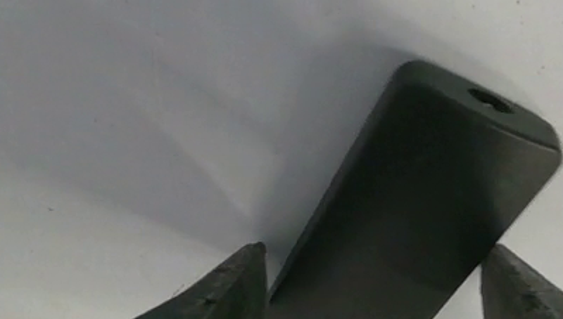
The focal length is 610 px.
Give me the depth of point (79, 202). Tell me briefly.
Relative to the camera, point (79, 202) sits at a depth of 15.4 centimeters.

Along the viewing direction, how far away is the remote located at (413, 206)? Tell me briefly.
The remote located at (413, 206) lies at roughly 12.5 centimeters from the camera.

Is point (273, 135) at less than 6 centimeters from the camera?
no

